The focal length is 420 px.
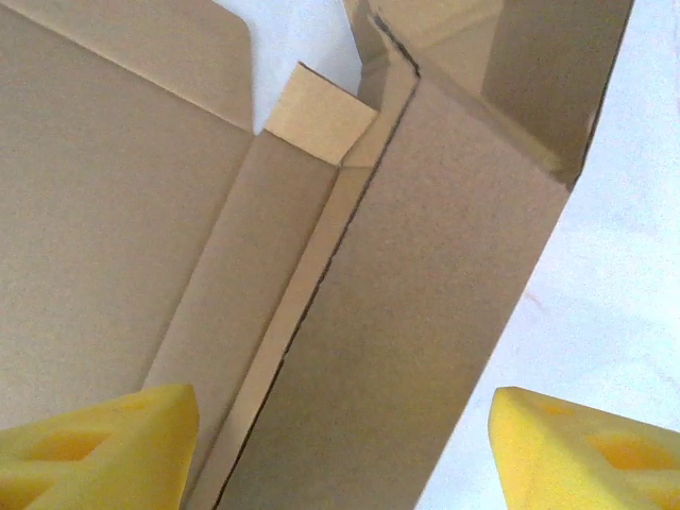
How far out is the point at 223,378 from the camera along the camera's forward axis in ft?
0.790

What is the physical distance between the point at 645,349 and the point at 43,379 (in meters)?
0.415

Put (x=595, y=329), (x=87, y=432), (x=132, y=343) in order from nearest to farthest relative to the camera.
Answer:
(x=87, y=432) < (x=132, y=343) < (x=595, y=329)

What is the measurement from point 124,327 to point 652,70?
375 millimetres

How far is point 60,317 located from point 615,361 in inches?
14.95

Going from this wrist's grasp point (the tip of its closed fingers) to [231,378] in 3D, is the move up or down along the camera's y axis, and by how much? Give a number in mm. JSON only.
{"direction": "down", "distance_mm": 38}

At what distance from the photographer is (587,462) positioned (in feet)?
0.199

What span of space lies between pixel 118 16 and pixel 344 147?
126 mm

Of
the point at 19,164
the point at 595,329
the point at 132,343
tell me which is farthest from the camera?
the point at 595,329

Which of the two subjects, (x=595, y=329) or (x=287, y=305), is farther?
(x=595, y=329)

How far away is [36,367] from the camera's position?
212 mm

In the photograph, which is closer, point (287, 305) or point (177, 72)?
point (177, 72)

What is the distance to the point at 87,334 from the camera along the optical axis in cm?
21.6

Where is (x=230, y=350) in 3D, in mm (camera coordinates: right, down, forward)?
(-62, 54, 239)

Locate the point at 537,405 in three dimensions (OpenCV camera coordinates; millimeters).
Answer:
(38, 29, 80)

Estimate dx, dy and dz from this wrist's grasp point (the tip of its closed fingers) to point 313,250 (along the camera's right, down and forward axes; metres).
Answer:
(-0.015, -0.036, 0.143)

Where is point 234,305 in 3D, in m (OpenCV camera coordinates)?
(-0.058, 0.028, 0.235)

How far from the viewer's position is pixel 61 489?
54 millimetres

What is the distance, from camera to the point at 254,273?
23.6 centimetres

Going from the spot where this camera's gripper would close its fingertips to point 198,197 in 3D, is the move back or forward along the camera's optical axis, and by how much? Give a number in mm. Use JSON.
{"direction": "forward", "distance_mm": 126}

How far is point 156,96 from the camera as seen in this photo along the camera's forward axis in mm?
207

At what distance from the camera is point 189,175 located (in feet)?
0.713

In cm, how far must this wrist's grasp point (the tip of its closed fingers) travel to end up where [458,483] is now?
26.2

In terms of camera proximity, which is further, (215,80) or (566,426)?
(215,80)

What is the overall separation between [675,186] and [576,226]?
0.302 ft

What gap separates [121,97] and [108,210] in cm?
5.6

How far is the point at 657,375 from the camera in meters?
0.338
